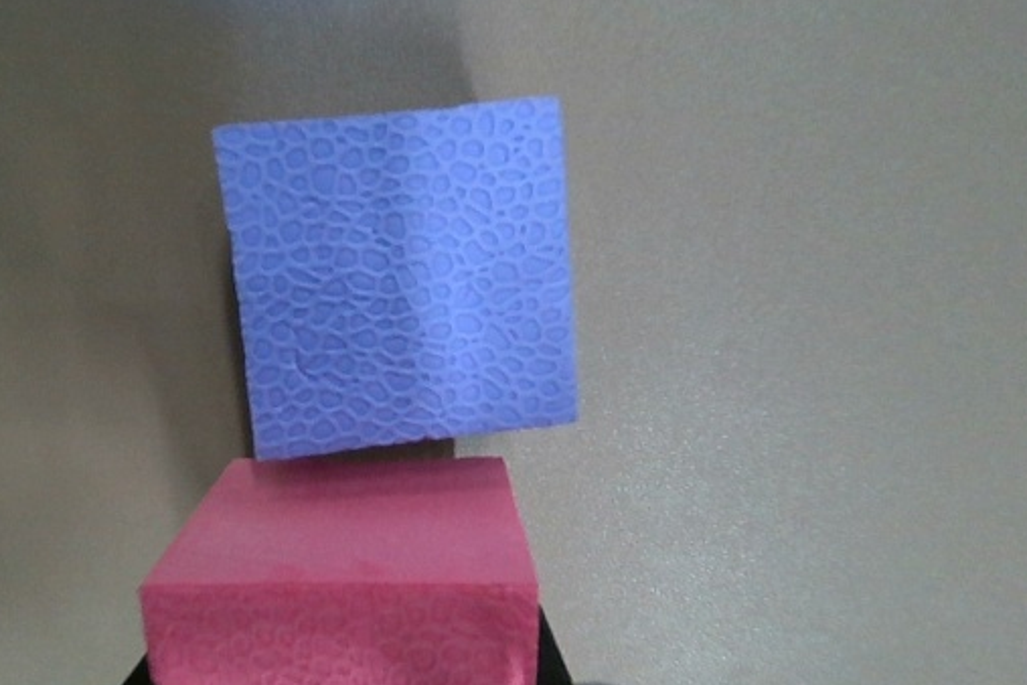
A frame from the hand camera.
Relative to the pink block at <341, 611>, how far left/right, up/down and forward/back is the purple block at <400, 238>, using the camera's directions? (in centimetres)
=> right 0.8 centimetres, then up 5.7 centimetres, then forward 2.1 centimetres
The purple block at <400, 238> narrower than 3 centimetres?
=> no
